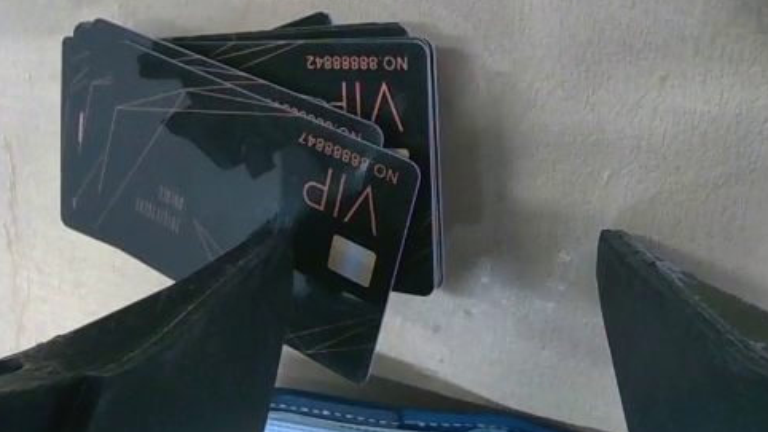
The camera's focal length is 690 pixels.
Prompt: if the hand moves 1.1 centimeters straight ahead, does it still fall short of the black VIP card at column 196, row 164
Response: Yes.

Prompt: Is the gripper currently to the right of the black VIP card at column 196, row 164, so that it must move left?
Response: Yes.

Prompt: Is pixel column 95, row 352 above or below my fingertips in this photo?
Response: Below.

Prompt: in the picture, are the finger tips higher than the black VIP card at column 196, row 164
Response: No.

